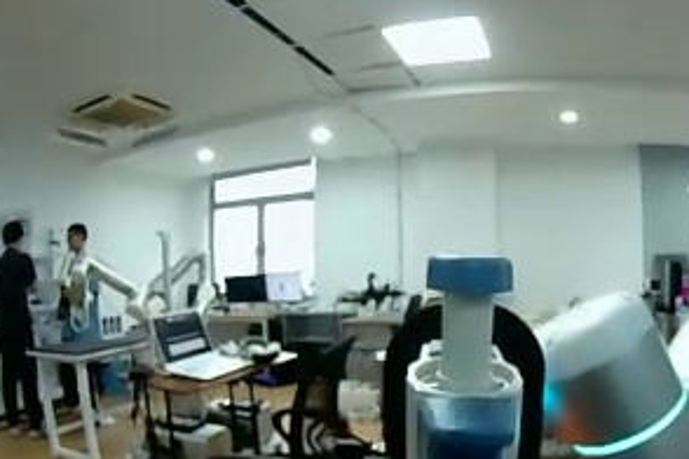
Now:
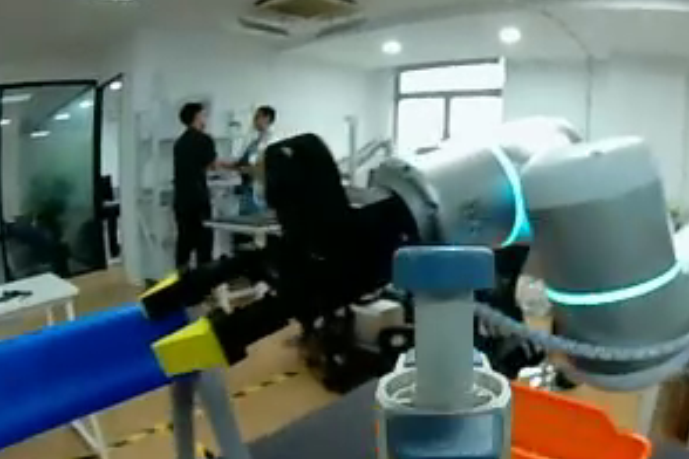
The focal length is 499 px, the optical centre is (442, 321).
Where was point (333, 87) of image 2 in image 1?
[149, 200]
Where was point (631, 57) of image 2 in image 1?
[441, 146]
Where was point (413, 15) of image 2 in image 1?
[226, 120]
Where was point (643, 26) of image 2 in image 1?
[451, 114]
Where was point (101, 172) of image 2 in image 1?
out of view
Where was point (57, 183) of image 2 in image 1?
out of view
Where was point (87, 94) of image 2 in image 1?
out of view
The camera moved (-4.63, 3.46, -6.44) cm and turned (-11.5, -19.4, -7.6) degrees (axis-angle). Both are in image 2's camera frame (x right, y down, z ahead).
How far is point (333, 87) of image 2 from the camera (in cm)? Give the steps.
Match in image 1: (149, 200)
Lens distortion: too large to triangulate
Depth ≈ 558.7 cm
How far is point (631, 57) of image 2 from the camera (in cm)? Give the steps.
Match in image 1: (441, 146)
Lens distortion: too large to triangulate
Depth ≈ 439.1 cm
